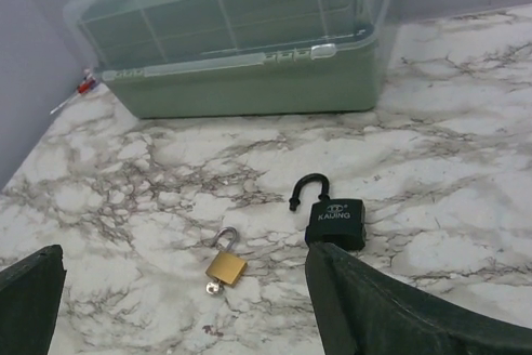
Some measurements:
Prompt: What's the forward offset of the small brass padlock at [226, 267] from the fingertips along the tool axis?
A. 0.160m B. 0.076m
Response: A.

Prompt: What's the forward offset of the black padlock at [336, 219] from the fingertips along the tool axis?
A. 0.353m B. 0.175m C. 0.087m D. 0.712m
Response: B.

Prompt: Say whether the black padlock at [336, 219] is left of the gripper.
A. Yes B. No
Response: B.

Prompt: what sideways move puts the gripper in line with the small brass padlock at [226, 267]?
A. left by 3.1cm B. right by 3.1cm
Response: B.

